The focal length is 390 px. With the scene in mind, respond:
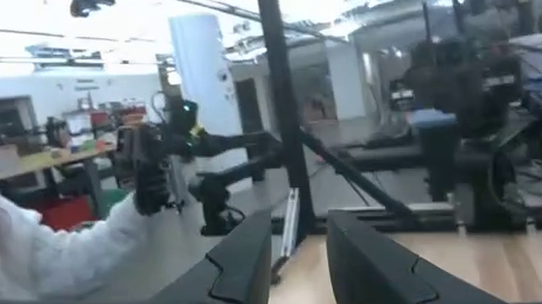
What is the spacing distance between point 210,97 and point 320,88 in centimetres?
130.2

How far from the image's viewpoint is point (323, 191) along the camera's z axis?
88.2 cm

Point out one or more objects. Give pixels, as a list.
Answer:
- white sleeve (12, 255)

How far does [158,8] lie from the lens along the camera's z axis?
190.60 inches

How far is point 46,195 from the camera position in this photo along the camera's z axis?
3297 millimetres

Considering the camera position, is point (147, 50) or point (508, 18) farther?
point (147, 50)

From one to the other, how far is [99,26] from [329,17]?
2.836 metres

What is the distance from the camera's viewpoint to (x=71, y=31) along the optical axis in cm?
463.3

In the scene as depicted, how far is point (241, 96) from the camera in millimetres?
4702

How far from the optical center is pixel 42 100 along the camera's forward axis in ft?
14.757

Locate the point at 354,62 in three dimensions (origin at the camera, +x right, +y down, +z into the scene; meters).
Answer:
(0.978, -1.047, 4.559)

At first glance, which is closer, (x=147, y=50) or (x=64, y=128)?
(x=64, y=128)

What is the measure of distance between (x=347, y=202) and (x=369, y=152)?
1.463ft

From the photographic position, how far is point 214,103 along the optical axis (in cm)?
462.7

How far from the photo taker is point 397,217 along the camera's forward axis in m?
0.796

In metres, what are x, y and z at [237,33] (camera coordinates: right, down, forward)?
(-0.424, -1.475, 4.849)

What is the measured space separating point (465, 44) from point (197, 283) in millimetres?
624
